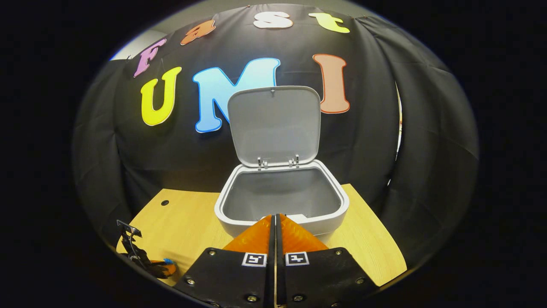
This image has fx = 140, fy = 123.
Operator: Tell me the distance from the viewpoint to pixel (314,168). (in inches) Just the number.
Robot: 12.5
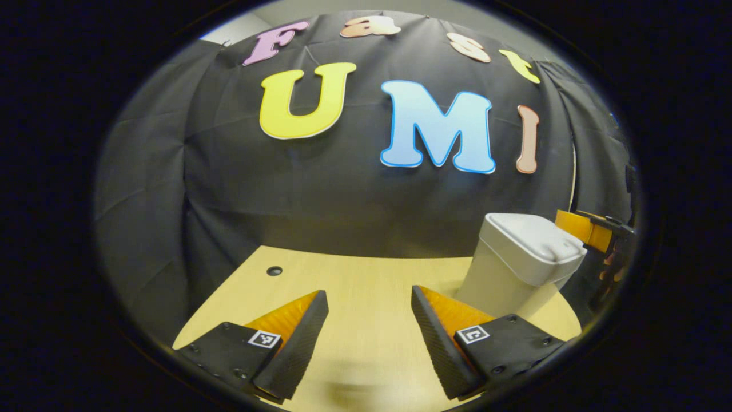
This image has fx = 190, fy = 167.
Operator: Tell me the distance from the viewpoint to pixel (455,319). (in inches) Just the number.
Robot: 3.2
